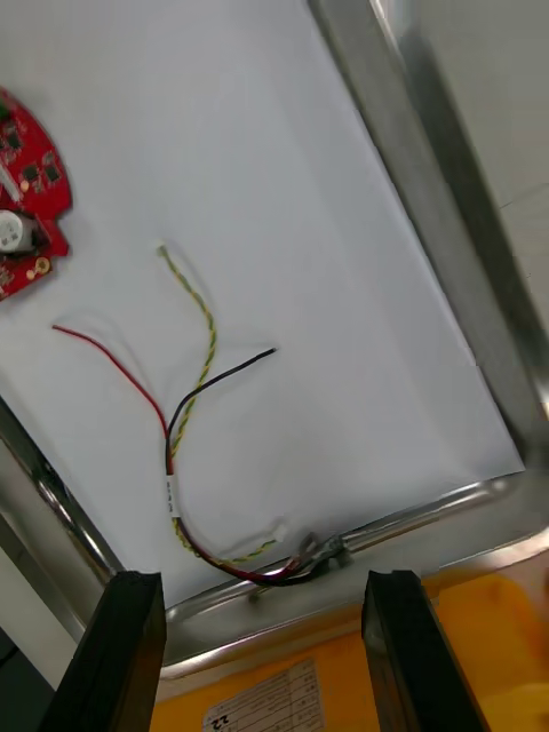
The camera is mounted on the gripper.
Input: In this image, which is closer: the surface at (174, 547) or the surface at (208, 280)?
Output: The surface at (208, 280).
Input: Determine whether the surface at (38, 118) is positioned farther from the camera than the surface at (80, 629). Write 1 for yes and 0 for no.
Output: 0
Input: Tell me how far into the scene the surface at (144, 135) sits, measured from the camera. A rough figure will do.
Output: 185 millimeters.
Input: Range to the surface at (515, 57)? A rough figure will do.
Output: 169 millimeters.
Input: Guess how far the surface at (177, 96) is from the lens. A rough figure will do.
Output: 180 millimeters.
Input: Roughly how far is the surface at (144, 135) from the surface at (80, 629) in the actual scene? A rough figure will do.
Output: 237 millimeters.
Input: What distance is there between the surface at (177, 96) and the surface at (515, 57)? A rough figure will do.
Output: 130 millimeters.
